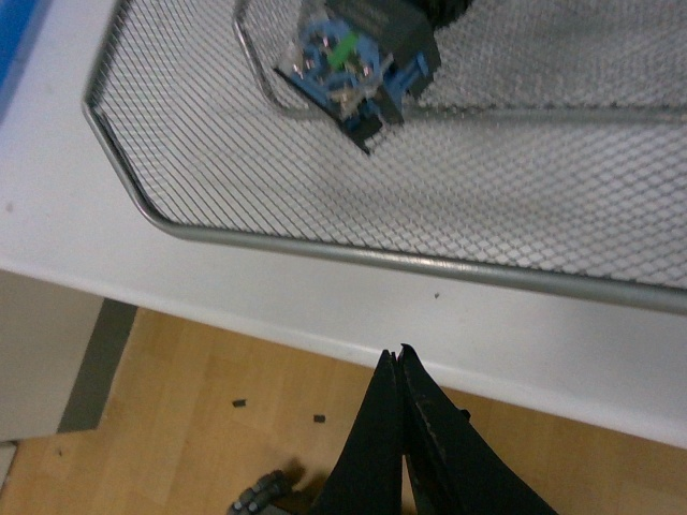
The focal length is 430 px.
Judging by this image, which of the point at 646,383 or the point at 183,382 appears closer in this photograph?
the point at 646,383

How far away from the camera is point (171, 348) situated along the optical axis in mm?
1143

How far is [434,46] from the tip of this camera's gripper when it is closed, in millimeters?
99

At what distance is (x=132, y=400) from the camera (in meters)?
1.15

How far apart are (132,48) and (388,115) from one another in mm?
113

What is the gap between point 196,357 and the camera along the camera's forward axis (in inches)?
43.60

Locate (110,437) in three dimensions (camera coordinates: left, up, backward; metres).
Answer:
(0.635, -0.474, -1.149)

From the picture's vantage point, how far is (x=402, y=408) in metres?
0.08

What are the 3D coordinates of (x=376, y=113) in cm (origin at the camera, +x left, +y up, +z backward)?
(-1.0, 4.8, -13.7)

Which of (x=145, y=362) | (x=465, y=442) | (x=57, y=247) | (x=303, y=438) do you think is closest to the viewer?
(x=465, y=442)

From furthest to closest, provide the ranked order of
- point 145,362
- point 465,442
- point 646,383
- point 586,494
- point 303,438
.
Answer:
point 145,362 > point 303,438 > point 586,494 > point 646,383 > point 465,442

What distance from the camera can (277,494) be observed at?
0.95 metres

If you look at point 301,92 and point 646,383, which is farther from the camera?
point 646,383

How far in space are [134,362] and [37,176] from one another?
91.4cm

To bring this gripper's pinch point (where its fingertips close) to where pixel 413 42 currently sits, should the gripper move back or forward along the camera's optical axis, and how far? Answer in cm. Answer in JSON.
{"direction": "forward", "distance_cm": 2.5}

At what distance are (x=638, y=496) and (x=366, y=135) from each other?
35.85 inches

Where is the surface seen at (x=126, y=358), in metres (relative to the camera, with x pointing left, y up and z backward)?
(0.611, -0.270, -1.190)

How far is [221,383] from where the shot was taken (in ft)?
3.50

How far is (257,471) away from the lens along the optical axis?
99.1 centimetres

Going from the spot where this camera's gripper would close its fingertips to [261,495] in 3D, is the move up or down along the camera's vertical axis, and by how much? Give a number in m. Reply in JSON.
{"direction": "down", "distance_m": 0.502}

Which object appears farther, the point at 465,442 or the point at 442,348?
the point at 442,348

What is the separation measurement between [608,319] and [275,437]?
930 mm

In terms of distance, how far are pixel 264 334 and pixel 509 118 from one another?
0.612 feet

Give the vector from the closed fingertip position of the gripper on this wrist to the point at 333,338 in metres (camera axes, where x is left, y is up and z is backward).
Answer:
(0.014, -0.020, -0.140)

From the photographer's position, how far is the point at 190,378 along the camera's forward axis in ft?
3.61

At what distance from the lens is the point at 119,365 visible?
1.19 metres

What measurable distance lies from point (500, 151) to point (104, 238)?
29.4cm
